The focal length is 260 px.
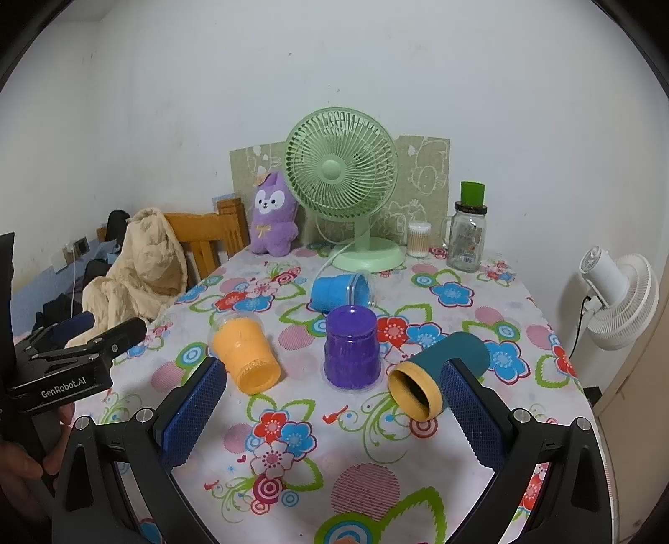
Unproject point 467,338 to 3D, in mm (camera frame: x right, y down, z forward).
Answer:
(151, 58, 256)

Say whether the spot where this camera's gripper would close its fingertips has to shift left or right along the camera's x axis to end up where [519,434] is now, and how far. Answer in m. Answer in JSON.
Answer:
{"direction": "right", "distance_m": 0.057}

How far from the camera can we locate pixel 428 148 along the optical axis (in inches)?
20.85

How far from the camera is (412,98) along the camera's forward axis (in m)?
0.475

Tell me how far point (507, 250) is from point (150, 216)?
1142mm

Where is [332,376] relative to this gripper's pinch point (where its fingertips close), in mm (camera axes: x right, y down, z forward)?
(-1, 64, 147)

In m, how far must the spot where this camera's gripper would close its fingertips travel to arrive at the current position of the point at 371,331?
0.125

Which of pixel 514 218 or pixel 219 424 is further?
pixel 514 218

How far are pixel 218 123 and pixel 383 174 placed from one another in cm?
55.5

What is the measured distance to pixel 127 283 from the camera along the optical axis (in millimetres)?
636

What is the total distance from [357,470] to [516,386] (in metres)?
0.214

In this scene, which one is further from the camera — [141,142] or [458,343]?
[141,142]

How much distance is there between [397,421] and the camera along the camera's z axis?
0.234 meters

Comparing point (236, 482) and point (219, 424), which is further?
point (219, 424)

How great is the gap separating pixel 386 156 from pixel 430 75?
12.92 inches

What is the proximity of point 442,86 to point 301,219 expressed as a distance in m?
0.524

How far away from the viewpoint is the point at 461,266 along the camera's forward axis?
0.504m

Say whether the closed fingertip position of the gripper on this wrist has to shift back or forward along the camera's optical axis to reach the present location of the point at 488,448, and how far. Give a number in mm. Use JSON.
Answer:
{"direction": "back", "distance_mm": 67}

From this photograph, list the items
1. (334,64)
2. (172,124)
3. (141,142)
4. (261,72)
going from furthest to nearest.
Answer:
1. (141,142)
2. (172,124)
3. (261,72)
4. (334,64)

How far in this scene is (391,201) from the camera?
62.0cm

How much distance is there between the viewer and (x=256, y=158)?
64.3 centimetres

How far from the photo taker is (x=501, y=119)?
1.422ft

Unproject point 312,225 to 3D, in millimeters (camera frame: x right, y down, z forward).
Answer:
(-54, -168, 701)

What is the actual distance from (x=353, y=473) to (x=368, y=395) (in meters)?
0.096

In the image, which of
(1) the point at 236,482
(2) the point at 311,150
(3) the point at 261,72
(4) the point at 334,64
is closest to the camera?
(1) the point at 236,482

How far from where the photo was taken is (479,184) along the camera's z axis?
0.431 metres

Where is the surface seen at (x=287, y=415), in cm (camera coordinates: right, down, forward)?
(-4.8, 13.9, 25.0)
